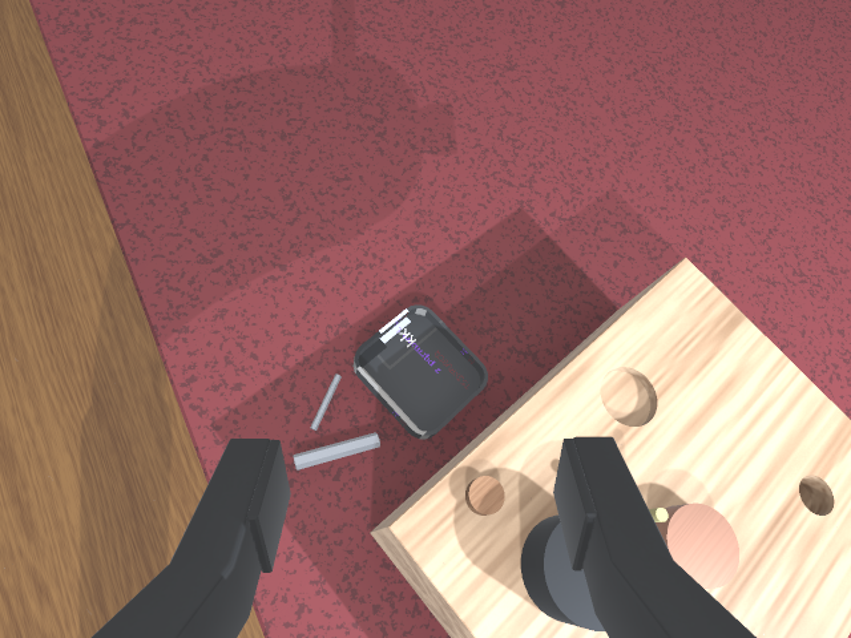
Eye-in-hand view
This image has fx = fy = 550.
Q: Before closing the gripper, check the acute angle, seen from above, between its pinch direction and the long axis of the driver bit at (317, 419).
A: roughly 69 degrees
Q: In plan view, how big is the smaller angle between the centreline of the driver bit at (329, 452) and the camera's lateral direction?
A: roughly 17 degrees
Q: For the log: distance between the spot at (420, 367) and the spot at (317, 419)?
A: roughly 2.7 inches
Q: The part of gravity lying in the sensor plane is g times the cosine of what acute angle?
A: roughly 65 degrees
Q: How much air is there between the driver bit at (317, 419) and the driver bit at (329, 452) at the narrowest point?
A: roughly 0.4 inches
